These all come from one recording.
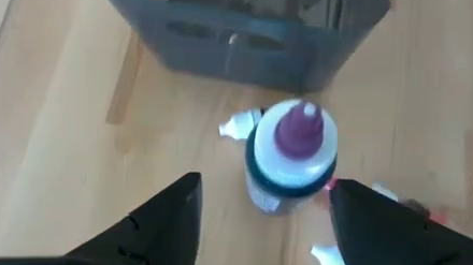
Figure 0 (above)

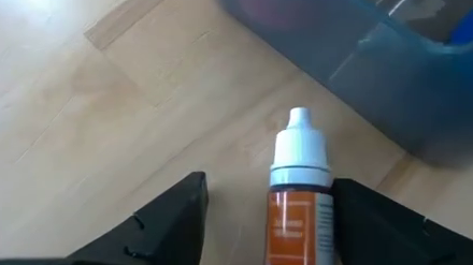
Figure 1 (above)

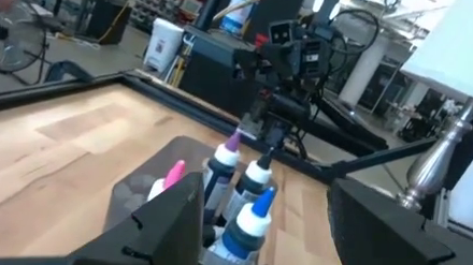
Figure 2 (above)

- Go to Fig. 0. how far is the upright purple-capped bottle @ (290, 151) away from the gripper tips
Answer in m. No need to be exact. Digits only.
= 0.02
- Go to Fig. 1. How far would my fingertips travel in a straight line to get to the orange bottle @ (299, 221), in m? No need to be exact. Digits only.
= 0.02
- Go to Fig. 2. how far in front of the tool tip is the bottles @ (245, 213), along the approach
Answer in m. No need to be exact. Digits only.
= 0.16
